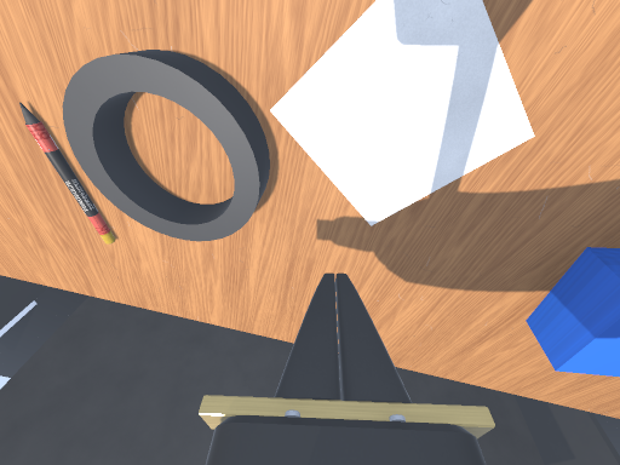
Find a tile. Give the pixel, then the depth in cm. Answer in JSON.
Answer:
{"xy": [406, 103], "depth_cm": 12.6}

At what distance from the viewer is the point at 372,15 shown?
107 mm

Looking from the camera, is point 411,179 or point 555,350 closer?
point 411,179

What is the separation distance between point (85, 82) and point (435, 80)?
16.0 centimetres

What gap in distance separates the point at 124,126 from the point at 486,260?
0.832 ft

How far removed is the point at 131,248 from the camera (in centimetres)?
22.4

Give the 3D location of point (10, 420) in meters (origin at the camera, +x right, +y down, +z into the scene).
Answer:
(-0.439, 0.276, 0.378)

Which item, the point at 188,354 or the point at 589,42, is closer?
the point at 589,42

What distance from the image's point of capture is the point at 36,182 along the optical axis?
189 mm

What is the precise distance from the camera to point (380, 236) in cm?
18.3

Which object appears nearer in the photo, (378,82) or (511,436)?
(378,82)

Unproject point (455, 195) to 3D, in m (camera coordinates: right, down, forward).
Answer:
(0.088, -0.022, 0.157)

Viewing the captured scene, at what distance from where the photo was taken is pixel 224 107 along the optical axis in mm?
117

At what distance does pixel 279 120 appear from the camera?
5.44 inches

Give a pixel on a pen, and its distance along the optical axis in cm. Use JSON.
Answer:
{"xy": [67, 173], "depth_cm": 17.4}

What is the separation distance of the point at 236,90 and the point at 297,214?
82mm

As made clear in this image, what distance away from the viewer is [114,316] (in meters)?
0.52

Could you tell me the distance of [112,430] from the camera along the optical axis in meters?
0.40

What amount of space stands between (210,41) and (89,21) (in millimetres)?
59

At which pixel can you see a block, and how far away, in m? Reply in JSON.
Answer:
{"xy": [583, 316], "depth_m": 0.170}
